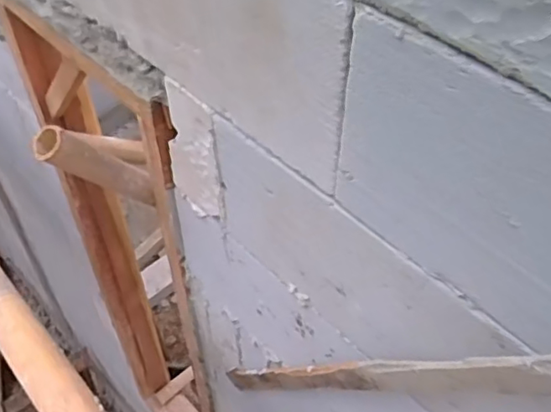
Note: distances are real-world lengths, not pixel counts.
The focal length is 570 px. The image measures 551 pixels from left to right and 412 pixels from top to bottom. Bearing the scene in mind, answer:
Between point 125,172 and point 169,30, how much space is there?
0.967 ft

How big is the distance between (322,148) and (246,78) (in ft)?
0.338

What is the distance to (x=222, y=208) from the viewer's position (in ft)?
2.350

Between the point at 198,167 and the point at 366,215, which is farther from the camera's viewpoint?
the point at 198,167

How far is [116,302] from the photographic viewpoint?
1591 millimetres

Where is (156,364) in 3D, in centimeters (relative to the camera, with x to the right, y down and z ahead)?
(-37.4, 50.1, 188.6)

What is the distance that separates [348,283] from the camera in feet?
1.902

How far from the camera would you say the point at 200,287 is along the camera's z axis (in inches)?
37.51

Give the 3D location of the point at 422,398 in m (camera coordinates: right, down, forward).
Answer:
(0.146, 0.190, 0.572)

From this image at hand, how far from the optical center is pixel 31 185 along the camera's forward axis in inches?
72.73

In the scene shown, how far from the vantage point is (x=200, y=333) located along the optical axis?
42.54 inches

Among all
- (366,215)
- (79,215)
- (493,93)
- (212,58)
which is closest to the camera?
(493,93)

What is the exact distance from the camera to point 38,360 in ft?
2.505

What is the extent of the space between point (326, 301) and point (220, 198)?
182mm

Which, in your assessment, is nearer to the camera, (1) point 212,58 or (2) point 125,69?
(1) point 212,58

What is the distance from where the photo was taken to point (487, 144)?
0.348 metres

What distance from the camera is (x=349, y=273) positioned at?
1.855 ft

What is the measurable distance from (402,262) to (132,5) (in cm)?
39.6

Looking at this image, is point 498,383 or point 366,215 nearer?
point 498,383

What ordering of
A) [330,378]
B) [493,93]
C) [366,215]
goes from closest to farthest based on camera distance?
[493,93] → [366,215] → [330,378]

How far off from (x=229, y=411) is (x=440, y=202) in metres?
0.962

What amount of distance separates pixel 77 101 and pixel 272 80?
0.754 meters

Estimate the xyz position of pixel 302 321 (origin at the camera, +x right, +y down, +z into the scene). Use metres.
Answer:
(0.034, 0.143, 0.719)
